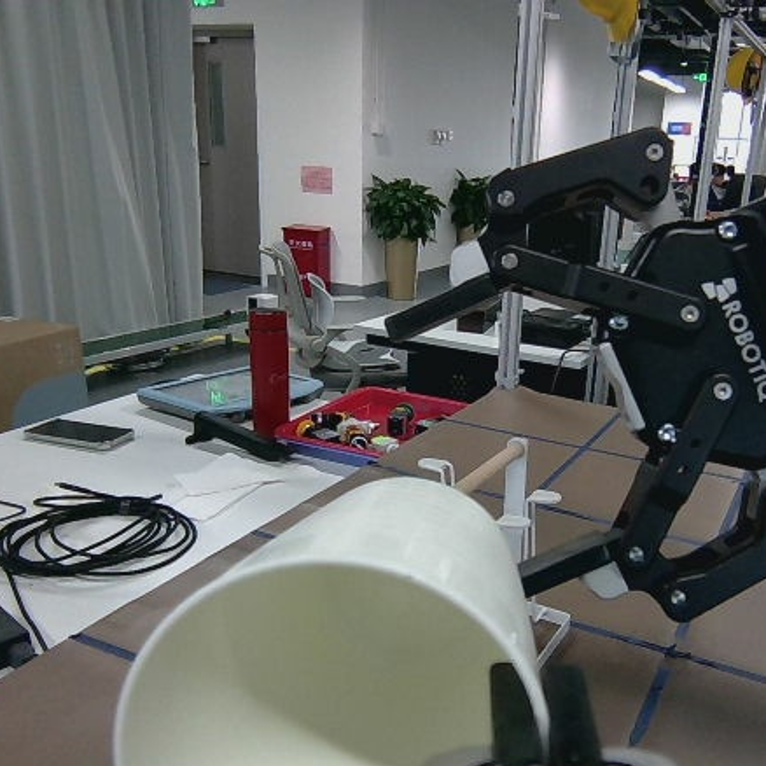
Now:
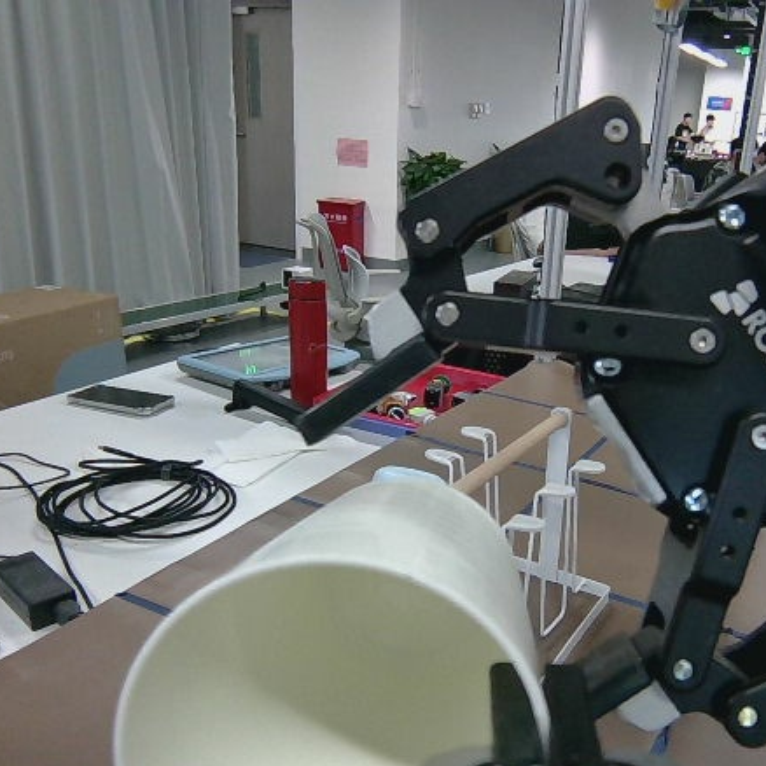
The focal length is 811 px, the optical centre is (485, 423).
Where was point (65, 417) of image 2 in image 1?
[21, 453]
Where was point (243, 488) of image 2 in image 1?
[204, 522]
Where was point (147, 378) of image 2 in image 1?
[107, 411]
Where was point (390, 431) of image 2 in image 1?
[353, 460]
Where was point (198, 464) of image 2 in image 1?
[157, 498]
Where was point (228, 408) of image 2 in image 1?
[189, 440]
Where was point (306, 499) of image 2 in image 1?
[267, 533]
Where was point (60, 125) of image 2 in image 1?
[19, 155]
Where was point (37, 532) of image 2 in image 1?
out of view
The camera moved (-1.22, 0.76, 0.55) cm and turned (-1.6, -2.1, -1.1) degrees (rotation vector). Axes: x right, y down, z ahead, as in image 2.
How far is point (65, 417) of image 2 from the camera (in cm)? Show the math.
Same point in image 1: (21, 453)
Lens distortion: small
Corrected for the turn = (21, 453) rotated by (1.6, 2.1, 1.1) degrees = (60, 422)
Parallax in x = 60 − 65 = -5 px, too small to triangulate
Estimated depth ≈ 129.9 cm
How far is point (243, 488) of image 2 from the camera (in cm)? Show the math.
Same point in image 1: (204, 522)
Lens distortion: small
Corrected for the turn = (204, 522) rotated by (1.6, 2.1, 1.1) degrees = (236, 493)
Parallax in x = 236 − 243 = -7 px, too small to triangulate
Estimated depth ≈ 110.7 cm
